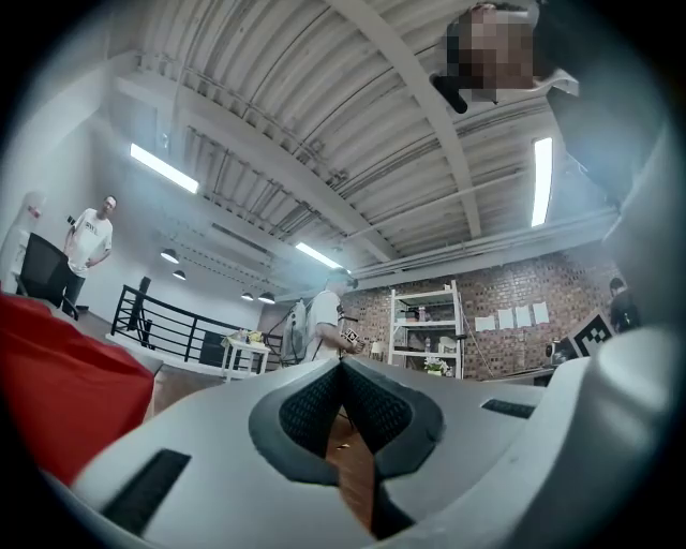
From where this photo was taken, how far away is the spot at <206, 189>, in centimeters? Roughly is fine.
The spot at <206, 189> sits 216 centimeters from the camera.

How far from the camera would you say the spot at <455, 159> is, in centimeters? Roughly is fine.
The spot at <455, 159> has a depth from the camera of 118 centimeters.

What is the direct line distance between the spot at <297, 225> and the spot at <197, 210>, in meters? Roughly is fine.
As the crow flies, the spot at <297, 225> to the spot at <197, 210> is 1.96 meters.

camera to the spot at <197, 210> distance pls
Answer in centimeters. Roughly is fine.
The z-distance from the camera to the spot at <197, 210> is 229 centimeters.

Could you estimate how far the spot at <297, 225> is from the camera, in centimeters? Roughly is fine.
The z-distance from the camera to the spot at <297, 225> is 295 centimeters.

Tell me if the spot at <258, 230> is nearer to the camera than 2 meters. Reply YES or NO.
NO.

